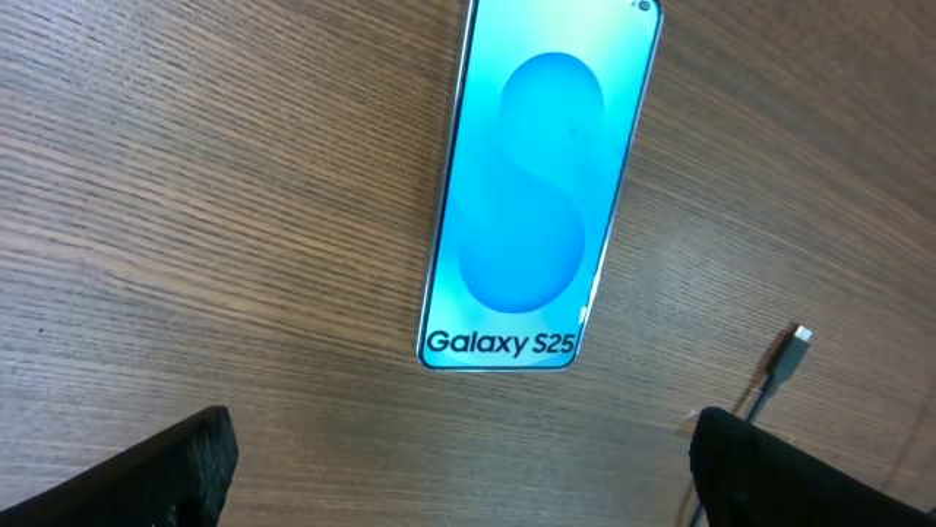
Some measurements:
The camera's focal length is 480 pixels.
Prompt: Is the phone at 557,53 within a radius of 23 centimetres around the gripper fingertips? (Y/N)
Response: Y.

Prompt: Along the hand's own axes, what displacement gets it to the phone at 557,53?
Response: Right by 3.1 centimetres, up by 6.6 centimetres, forward by 10.6 centimetres.

